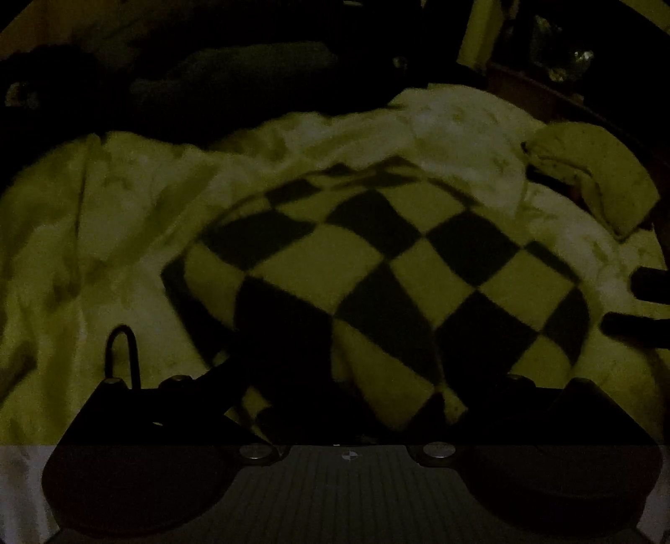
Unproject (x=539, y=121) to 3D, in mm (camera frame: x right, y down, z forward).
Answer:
(412, -335, 486)

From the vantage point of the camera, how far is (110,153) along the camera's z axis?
235 mm

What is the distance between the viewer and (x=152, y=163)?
0.245 m

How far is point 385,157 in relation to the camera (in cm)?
30.5

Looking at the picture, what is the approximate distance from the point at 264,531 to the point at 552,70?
59.92 inches

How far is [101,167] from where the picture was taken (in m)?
0.223

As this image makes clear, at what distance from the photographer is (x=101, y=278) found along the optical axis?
7.47 inches

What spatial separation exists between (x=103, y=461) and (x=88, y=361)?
14.3 centimetres

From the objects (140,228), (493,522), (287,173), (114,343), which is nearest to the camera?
(493,522)

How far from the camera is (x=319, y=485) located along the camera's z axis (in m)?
0.052

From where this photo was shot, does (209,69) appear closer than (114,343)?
No

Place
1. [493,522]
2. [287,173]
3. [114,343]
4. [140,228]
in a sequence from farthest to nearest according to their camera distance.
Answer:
[287,173] > [140,228] > [114,343] > [493,522]

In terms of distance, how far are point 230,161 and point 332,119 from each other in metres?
0.146

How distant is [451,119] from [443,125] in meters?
0.040

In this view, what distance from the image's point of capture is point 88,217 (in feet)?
0.662

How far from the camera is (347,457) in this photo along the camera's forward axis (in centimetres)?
6.1

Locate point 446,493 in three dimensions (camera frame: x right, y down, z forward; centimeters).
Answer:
(2.0, 4.1, 4.8)

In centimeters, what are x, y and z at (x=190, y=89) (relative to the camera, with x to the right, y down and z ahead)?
(-17.0, -21.6, 26.8)

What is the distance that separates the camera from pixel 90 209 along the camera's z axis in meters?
0.205

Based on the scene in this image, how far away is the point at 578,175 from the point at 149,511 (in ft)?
1.578

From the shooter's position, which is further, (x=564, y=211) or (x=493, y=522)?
(x=564, y=211)

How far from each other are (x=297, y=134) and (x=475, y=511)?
368mm

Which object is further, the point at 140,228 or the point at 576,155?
the point at 576,155
